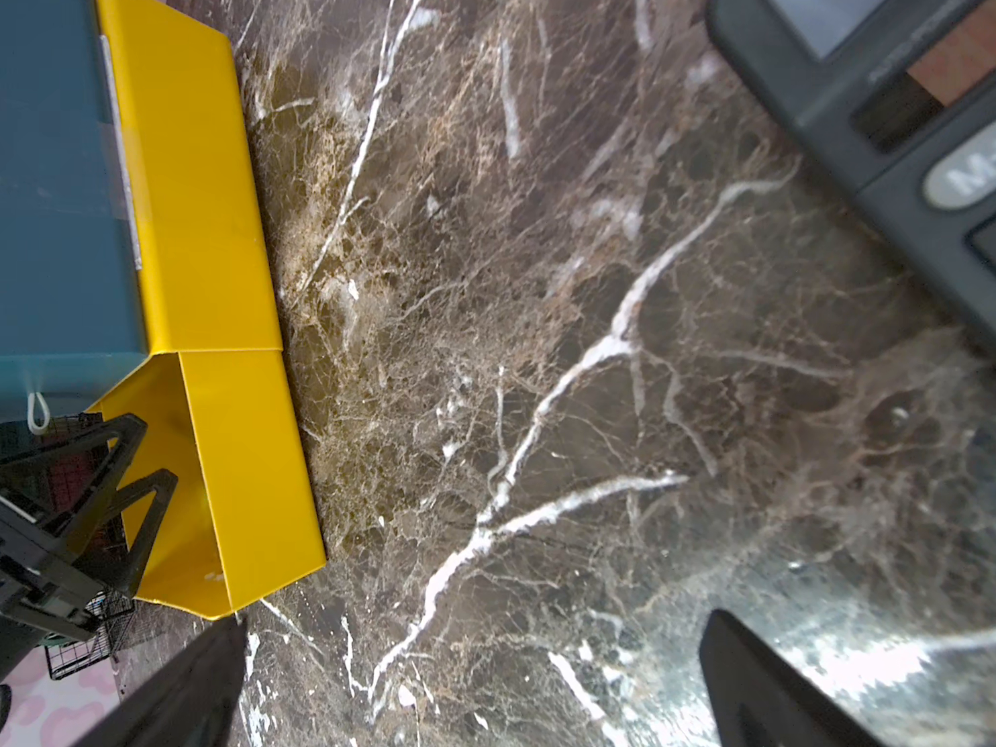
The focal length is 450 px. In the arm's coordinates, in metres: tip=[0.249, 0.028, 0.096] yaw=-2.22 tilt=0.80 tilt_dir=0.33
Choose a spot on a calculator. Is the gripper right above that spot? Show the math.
Calculator: at (940, 157)
Going straight down, the gripper lands at: (625, 529)
Gap right in the image: about 0.071 m
Gap up in the image: about 0.093 m
Image right, in the arm's axes = (cos(yaw), sin(yaw)) = (cos(-2.22), sin(-2.22)) = (-0.605, -0.797)
Image up, in the arm's axes = (-sin(yaw), cos(yaw)) = (0.797, -0.605)
Move = gap right * image right + gap up * image up = 0.071 * (-0.605, -0.797) + 0.093 * (0.797, -0.605) = (0.031, -0.113) m
Goal = tip + move = (0.249, 0.028) + (0.031, -0.113) = (0.280, -0.085) m
Length of the move = sqrt(0.031^2 + (-0.113)^2) = 0.117 m
Lined up (within 0.02 m)? 0.117 >= 0.02, so no
